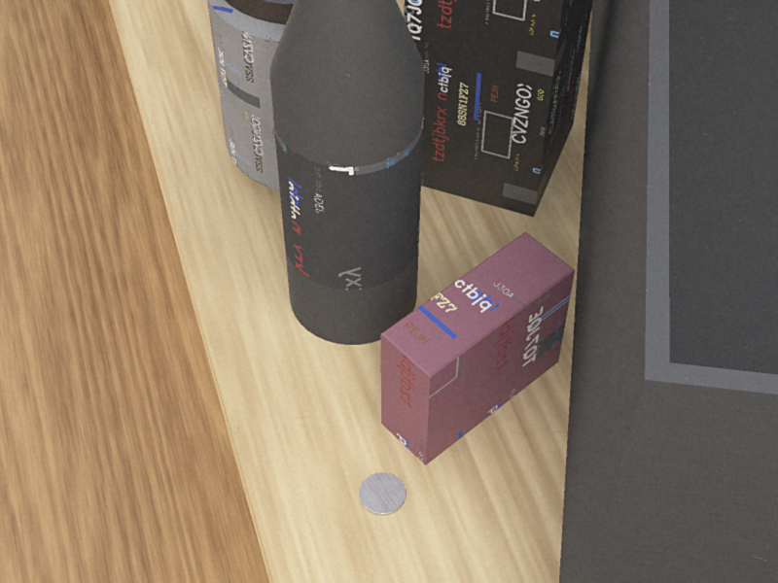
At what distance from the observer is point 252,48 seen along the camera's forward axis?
0.57 m

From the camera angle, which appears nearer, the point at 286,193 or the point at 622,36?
the point at 622,36

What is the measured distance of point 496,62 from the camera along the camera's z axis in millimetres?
572

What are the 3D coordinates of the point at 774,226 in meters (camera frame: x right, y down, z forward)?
(0.189, -0.032, 0.630)

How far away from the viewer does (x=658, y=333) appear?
1.036ft

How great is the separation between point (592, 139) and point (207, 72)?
8.83 inches

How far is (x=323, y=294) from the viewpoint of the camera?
0.56m

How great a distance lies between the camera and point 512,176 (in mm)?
621

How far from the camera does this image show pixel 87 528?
1276mm

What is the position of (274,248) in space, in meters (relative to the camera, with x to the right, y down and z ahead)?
(-0.055, -0.021, 0.624)

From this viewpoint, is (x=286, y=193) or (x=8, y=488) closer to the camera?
(x=286, y=193)

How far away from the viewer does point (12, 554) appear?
1.26 meters

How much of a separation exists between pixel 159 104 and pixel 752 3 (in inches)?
13.45

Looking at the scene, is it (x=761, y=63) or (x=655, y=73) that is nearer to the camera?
(x=655, y=73)

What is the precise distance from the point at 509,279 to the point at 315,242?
0.269ft

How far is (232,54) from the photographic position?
58.6 cm

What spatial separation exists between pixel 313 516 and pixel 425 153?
195 millimetres
